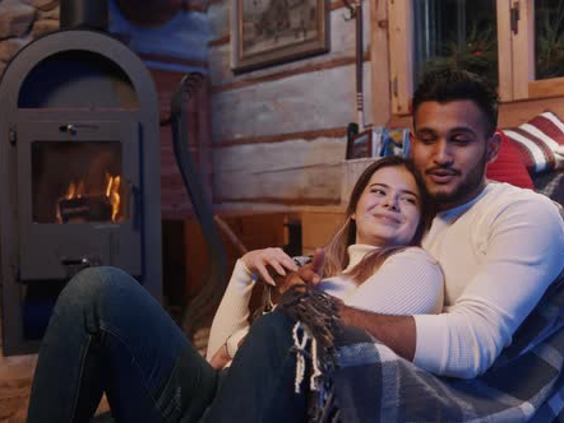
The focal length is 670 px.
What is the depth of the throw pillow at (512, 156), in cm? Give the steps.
Edges: (486, 173), (534, 185)
Physical size ≈ 13.9 cm
Size in the image = √((534 - 486)² + (185 - 173)²) = 49 px
Distance = focal length · physical size / size in the image = 670 · 13.9 / 49 = 190.1 cm
